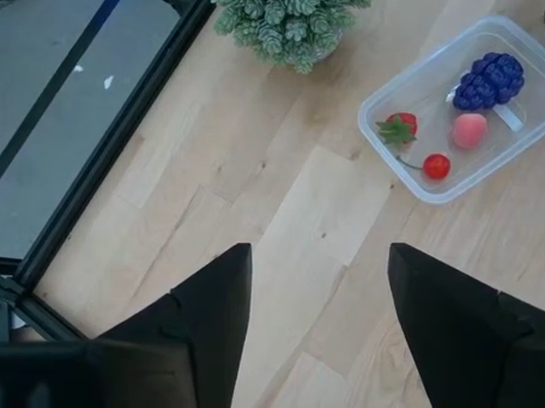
- Would reaching the small strawberry at column 398, row 128 require the gripper fingertips to move farther than 21 cm in a straight line? True or false?
= true
- Is rightward gripper motion going to take it away from the peach-coloured ball? True or false?
= false
